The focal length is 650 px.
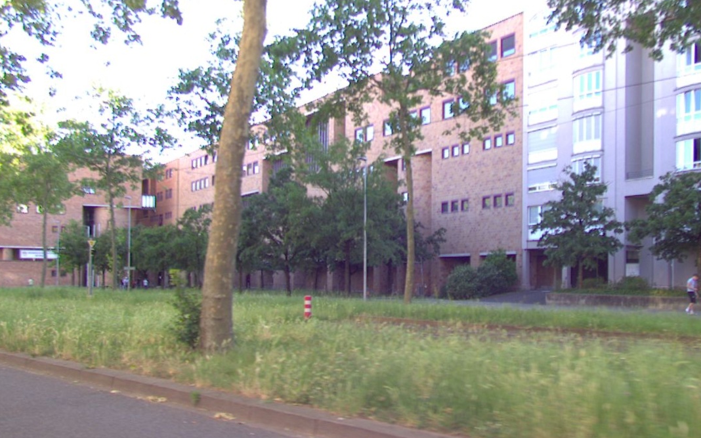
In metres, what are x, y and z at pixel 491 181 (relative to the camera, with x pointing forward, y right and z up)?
(49.35, 10.79, 2.76)

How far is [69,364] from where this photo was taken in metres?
10.1

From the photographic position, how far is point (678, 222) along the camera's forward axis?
2893cm

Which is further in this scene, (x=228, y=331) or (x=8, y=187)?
(x=8, y=187)

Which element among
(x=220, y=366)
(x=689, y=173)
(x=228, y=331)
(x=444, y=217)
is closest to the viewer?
(x=220, y=366)

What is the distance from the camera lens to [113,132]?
39619 millimetres

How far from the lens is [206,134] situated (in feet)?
108

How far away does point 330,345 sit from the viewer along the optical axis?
1007cm

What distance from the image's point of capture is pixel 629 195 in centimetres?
3961

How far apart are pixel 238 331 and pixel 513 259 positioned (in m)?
43.9

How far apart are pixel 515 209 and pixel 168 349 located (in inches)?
1557

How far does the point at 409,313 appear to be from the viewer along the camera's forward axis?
19667mm

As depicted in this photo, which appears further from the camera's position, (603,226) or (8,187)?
(8,187)

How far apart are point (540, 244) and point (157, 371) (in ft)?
130

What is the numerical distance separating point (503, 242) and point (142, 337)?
38.9 m

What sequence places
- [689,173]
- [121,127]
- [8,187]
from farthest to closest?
[8,187] → [121,127] → [689,173]

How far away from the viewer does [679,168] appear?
37.1 meters

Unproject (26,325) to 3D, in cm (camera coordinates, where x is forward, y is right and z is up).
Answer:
(1344, -645, -209)

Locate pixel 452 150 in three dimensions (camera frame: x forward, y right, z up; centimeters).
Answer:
(5346, 839, 544)

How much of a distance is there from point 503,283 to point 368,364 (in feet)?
126

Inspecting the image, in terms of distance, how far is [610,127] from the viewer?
40903 mm

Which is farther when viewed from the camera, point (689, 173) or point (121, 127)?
point (121, 127)

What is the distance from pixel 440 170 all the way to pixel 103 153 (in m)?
26.7
